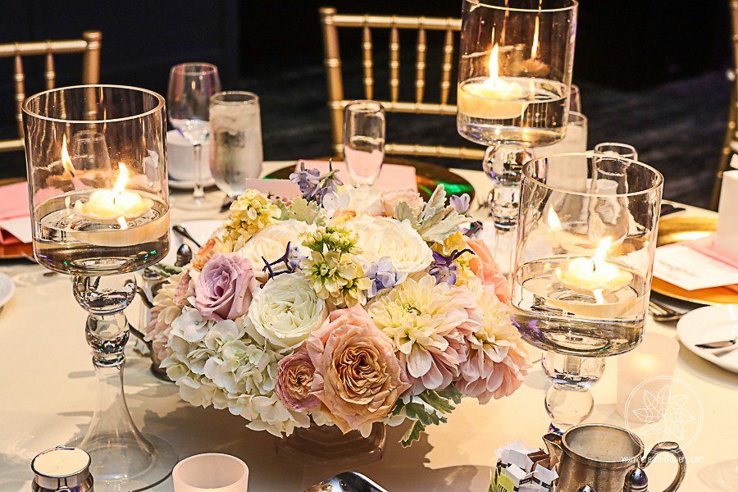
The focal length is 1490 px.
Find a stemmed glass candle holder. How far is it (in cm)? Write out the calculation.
Location: (584, 268)
Endpoints: (567, 425), (596, 155)
Apparent span = sqrt((596 - 567)^2 + (425 - 155)^2) = 272 px
Actual span ≈ 26.8 cm
Distance = focal length * actual span / apparent span = 1490 * 26.8 / 272 = 146.8 cm
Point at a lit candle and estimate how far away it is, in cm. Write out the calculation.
Location: (492, 94)
Endpoints: (458, 93), (526, 94)
Apparent span = sqrt((526 - 458)^2 + (94 - 93)^2) = 68 px
Actual span ≈ 8.3 cm
Distance = focal length * actual span / apparent span = 1490 * 8.3 / 68 = 181.9 cm
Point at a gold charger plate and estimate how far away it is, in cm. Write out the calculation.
Location: (421, 178)
Endpoints: (264, 176), (472, 186)
Apparent span = sqrt((472 - 264)^2 + (186 - 176)^2) = 208 px
Actual span ≈ 29.6 cm
Distance = focal length * actual span / apparent span = 1490 * 29.6 / 208 = 212.0 cm
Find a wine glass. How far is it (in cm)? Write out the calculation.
Location: (193, 116)
Endpoints: (190, 63), (197, 209)
Apparent span = sqrt((197 - 190)^2 + (209 - 63)^2) = 146 px
Actual span ≈ 20.8 cm
Distance = focal length * actual span / apparent span = 1490 * 20.8 / 146 = 212.3 cm
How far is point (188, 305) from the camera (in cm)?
153.6
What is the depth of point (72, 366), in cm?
168.5
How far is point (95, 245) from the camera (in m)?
1.480
